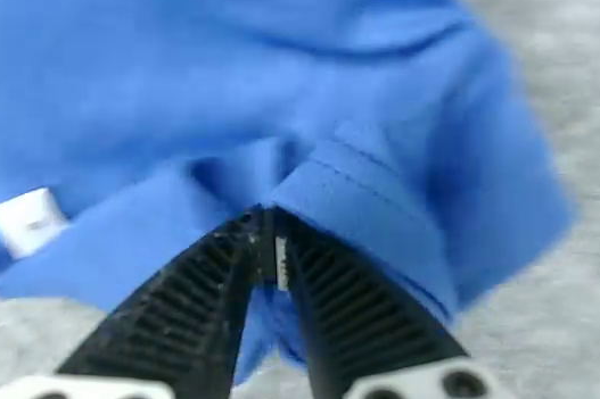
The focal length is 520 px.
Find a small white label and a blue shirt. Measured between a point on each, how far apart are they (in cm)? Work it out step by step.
Small white label: pixel (26, 221), depth ≈ 15.0 cm
Blue shirt: pixel (238, 55), depth ≈ 13.7 cm
Offset across the image ≈ 7.8 cm
Depth offset = 15.0 - 13.7 = 1.3 cm
Distance = √(offset across the image² + depth offset²) = √(7.8² + 1.3²) = 7.9 cm
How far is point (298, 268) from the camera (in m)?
0.109
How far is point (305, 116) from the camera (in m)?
0.142
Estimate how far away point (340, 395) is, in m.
0.079
